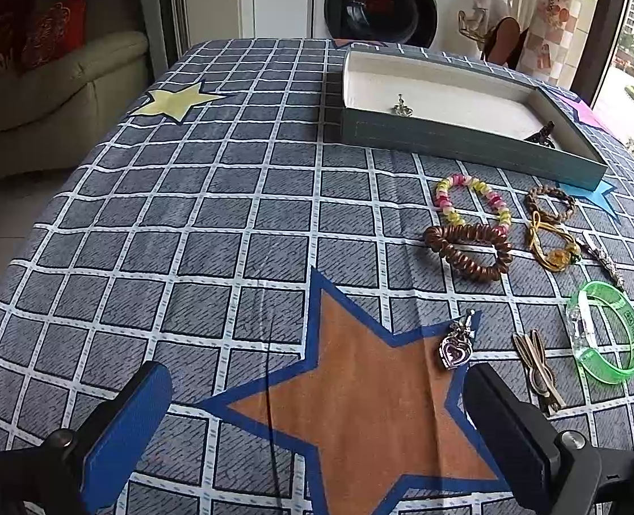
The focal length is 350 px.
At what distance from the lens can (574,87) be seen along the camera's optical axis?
3.348 feet

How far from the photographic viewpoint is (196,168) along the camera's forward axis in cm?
27.8

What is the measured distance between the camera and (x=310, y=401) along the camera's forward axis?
0.526 feet

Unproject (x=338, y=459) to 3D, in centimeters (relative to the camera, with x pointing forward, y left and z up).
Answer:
(14.2, -1.0, -9.2)

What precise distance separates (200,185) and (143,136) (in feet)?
0.418

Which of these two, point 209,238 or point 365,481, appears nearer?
point 365,481

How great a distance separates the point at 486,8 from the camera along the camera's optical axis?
1.069m

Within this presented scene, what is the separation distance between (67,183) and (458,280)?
13.42 inches

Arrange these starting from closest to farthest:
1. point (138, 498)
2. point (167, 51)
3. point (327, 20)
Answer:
point (138, 498)
point (167, 51)
point (327, 20)

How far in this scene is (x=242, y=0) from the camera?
3.407 feet

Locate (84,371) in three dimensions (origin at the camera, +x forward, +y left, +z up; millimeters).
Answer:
(160, 132, -64)

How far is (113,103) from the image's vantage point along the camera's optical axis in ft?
3.322

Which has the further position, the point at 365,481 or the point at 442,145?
the point at 442,145

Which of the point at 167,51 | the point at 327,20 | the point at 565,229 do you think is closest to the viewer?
the point at 565,229

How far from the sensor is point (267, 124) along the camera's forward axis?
1.081 feet

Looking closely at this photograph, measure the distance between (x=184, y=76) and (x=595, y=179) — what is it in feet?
1.764

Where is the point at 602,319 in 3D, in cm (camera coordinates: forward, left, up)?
(19.1, -21.0, -4.4)

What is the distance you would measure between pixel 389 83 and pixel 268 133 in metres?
0.203

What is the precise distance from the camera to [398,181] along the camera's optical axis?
0.276m

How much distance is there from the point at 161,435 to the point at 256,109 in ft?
1.061

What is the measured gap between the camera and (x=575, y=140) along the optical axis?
0.327 m

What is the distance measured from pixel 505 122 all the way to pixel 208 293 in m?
0.390

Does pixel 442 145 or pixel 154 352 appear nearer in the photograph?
pixel 154 352
